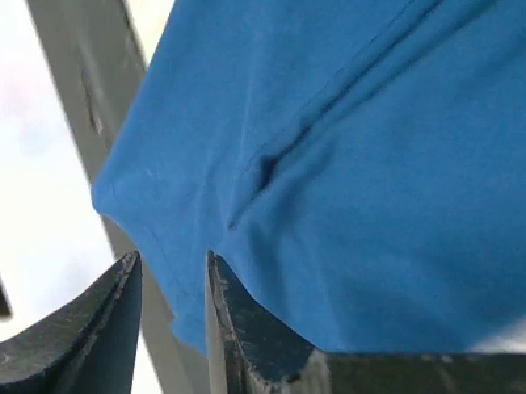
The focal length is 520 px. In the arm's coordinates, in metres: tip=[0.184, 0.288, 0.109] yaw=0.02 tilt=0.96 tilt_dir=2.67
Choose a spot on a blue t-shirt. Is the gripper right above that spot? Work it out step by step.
Blue t-shirt: at (365, 116)
Going straight down, the gripper lands at: (364, 182)
Offset right in the image ≈ -0.005 m
Offset up in the image ≈ 0.024 m
Image right, in the arm's axes = (cos(yaw), sin(yaw)) = (cos(0.02), sin(0.02)) = (1.000, 0.020)
Image up, in the arm's axes = (-sin(yaw), cos(yaw)) = (-0.020, 1.000)
Move = offset right * image right + offset up * image up = -0.005 * (1.000, 0.020) + 0.024 * (-0.020, 1.000) = (-0.005, 0.024) m
New position = tip + move = (0.184, 0.288) + (-0.005, 0.024) = (0.179, 0.312) m
Length of the move = sqrt((-0.005)^2 + 0.024^2) = 0.025 m
Lined up (within 0.02 m)? 0.025 >= 0.02, so no
